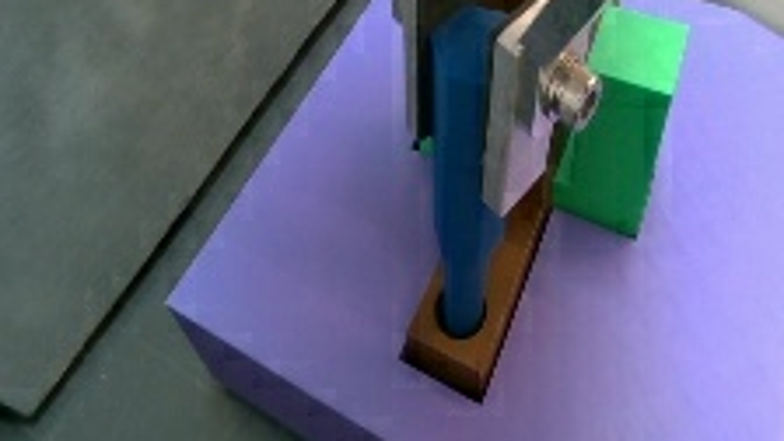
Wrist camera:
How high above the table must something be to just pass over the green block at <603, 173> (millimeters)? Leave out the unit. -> 108
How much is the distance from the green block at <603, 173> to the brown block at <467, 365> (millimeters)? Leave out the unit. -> 76
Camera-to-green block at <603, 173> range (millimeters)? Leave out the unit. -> 208
